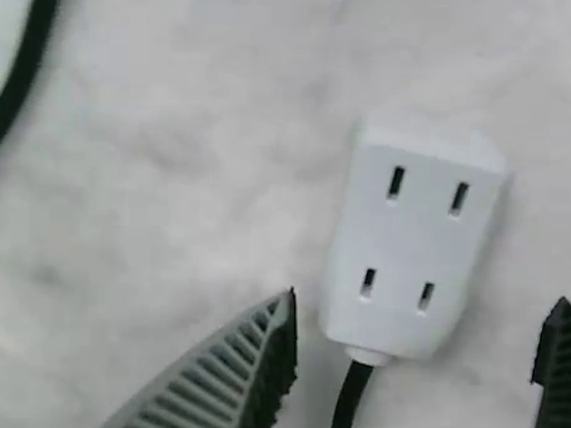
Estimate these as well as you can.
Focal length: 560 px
From where the picture was taken, the surface at (133,78) is about 0.128 m away.
From where the picture was taken, the surface at (253,364) is about 0.102 m away.
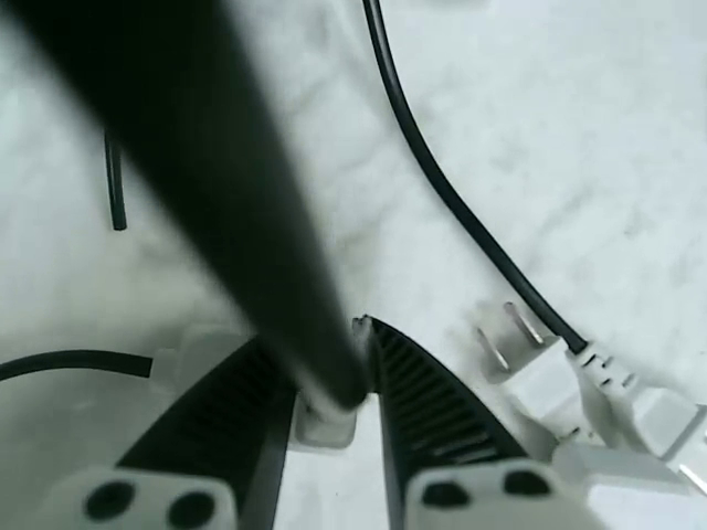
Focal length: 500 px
From where the picture was taken, the surface at (345,294) is about 0.148 m away.
From where the picture was taken, the surface at (29,497) is about 0.135 m away.
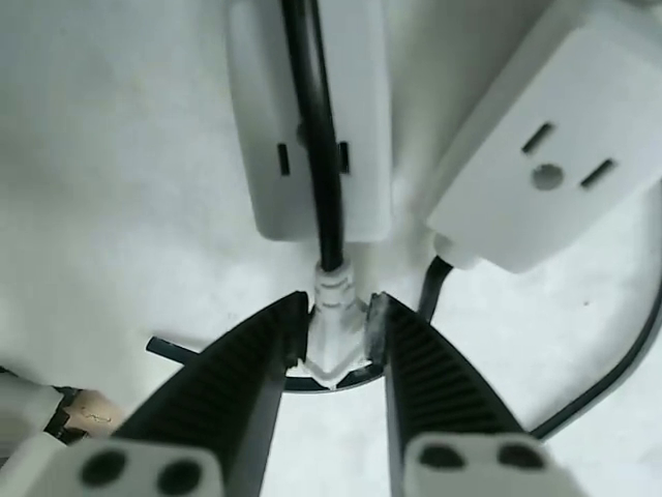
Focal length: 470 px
From where the picture was taken, the surface at (409,70) is about 0.102 m away.
From where the picture was taken, the white outlet block at (362,115) is about 0.088 m away.
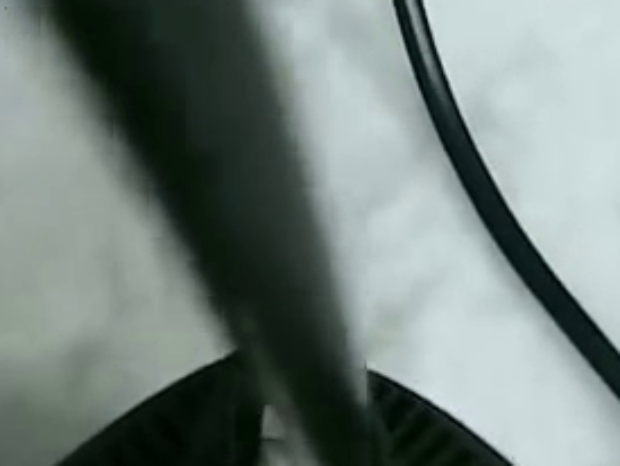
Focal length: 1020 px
From where the picture was taken, the surface at (476,387) is about 0.164 m away.
From where the picture was taken, the surface at (399,430) is about 0.124 m away.
